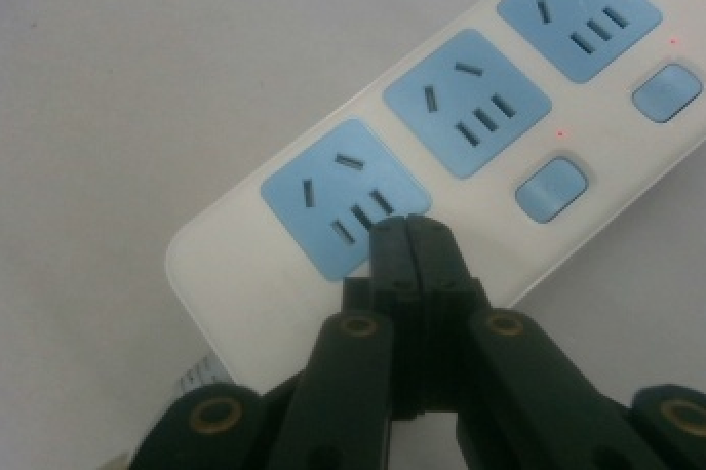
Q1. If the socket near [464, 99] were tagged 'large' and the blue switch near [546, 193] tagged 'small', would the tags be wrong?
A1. no

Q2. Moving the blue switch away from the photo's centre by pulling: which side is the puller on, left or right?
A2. right

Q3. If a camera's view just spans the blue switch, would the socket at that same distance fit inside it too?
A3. no

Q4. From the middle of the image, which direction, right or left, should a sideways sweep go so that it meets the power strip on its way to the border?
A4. right

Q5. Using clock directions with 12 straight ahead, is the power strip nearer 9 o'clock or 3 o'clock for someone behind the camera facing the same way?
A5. 3 o'clock

